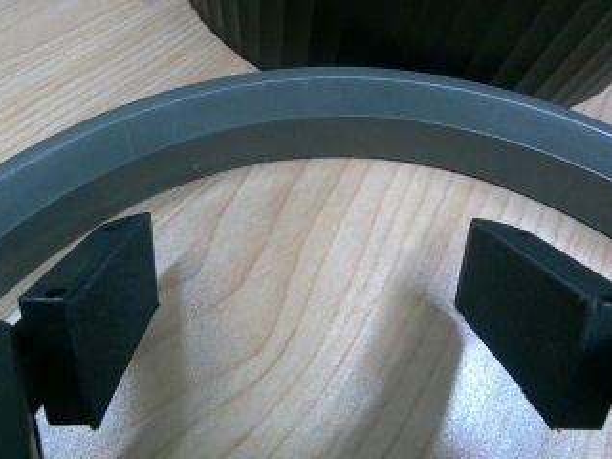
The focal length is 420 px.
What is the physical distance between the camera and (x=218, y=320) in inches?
3.90

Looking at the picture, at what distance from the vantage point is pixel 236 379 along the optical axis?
3.68 inches

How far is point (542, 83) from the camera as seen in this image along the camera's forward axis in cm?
12.5

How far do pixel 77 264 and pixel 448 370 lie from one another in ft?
0.28

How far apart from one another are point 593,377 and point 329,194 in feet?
0.24

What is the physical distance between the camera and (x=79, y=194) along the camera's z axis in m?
0.09

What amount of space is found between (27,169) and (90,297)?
0.148ft

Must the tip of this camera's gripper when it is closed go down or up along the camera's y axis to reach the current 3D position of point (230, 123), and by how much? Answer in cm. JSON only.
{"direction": "up", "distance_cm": 3.4}

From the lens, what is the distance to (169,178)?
0.11m

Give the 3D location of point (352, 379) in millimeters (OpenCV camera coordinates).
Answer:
(11, 35, 97)

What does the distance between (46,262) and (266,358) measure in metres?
0.06

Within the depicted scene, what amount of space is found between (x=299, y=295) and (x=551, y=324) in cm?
5.4

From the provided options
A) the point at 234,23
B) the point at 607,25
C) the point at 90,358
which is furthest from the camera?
the point at 234,23

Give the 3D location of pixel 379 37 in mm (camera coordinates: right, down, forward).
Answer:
(19, -51, 112)

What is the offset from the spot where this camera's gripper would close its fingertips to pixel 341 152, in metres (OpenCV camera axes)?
(0.011, -0.030, 0.010)

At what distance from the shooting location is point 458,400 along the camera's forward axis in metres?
0.10

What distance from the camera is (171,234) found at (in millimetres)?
108

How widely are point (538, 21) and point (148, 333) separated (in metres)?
0.12

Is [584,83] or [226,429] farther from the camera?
[584,83]

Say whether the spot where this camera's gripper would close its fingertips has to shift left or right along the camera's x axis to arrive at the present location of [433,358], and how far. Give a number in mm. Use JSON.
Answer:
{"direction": "right", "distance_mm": 31}

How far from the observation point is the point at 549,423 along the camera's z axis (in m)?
0.07

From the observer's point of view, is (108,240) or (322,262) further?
(322,262)

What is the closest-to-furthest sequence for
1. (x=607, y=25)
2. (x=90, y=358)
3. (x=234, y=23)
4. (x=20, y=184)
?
(x=90, y=358) → (x=20, y=184) → (x=607, y=25) → (x=234, y=23)

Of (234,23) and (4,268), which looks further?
(234,23)

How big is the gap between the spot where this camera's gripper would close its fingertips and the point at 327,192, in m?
0.02

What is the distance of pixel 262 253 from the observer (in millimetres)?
109

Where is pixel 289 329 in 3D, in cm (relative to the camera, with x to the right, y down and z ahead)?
(-0.4, 2.4, 10.0)
